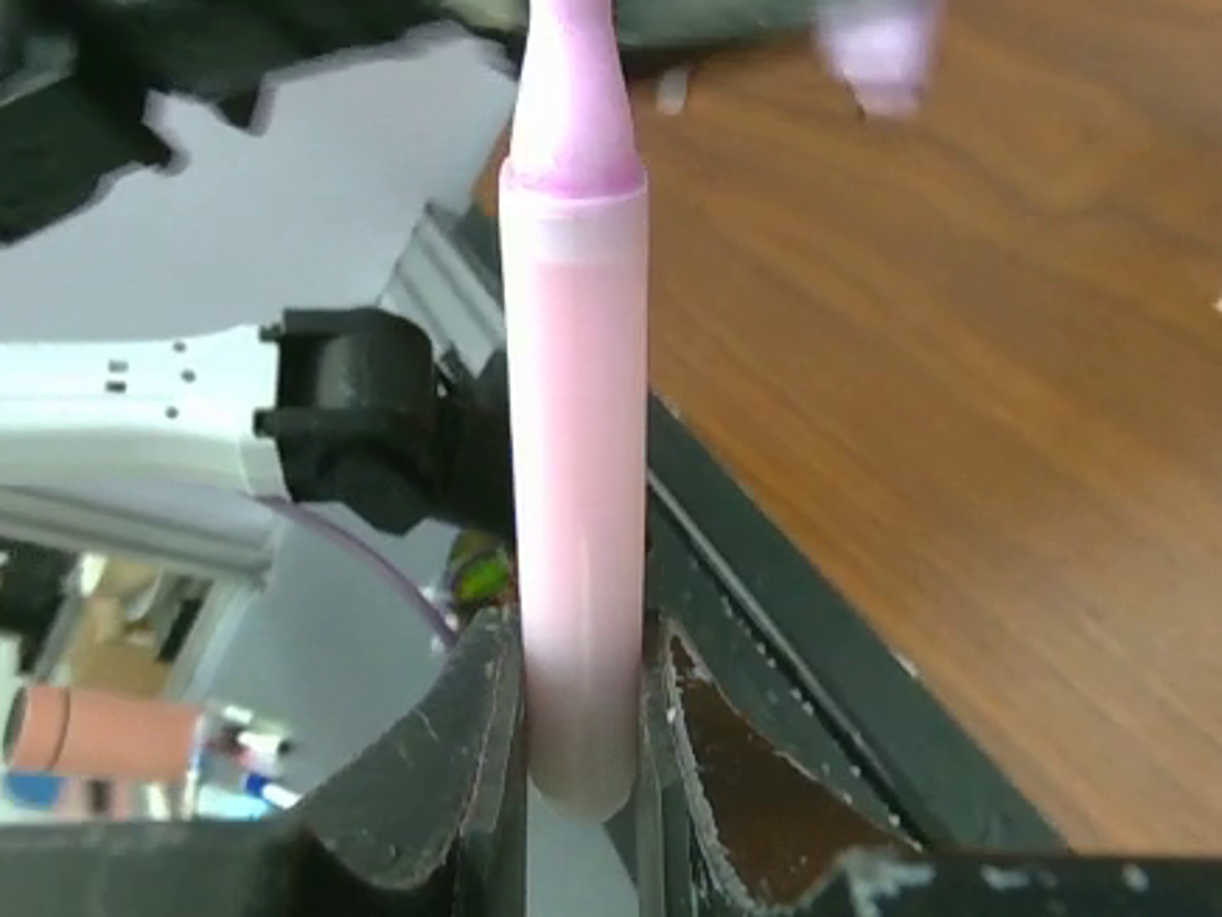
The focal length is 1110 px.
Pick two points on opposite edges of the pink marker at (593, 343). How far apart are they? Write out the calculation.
Physical size ≈ 1.4 cm
Edges: (509, 348), (646, 341)
Apparent size = √((646 − 509)² + (348 − 341)²) = 137 px
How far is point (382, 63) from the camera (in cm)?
70.2
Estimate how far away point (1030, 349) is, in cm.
36.6
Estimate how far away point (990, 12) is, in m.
0.414
